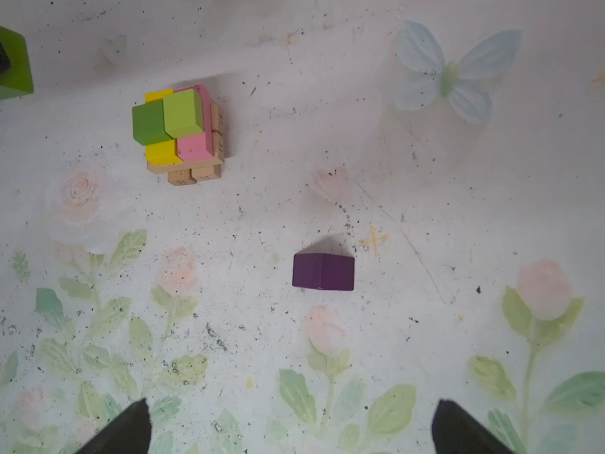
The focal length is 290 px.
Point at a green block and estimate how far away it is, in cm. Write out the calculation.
Position in the image: (183, 104)
Edge pixels: (164, 115), (202, 112)
Size in the image = √((202 − 164)² + (115 − 112)²) = 38 px
Actual size ≈ 3.3 cm
Distance = focal length × actual size / size in the image = 290 × 3.3 / 38 = 25.2 cm
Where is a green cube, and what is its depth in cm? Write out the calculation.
Position in the image: (148, 113)
Edge pixels: (133, 127), (164, 120)
Size in the image = √((164 − 133)² + (127 − 120)²) = 32 px
Actual size ≈ 2.9 cm
Distance = focal length × actual size / size in the image = 290 × 2.9 / 32 = 26.3 cm
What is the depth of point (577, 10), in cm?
25.4
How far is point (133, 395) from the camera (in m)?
0.302
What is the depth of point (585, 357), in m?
0.234
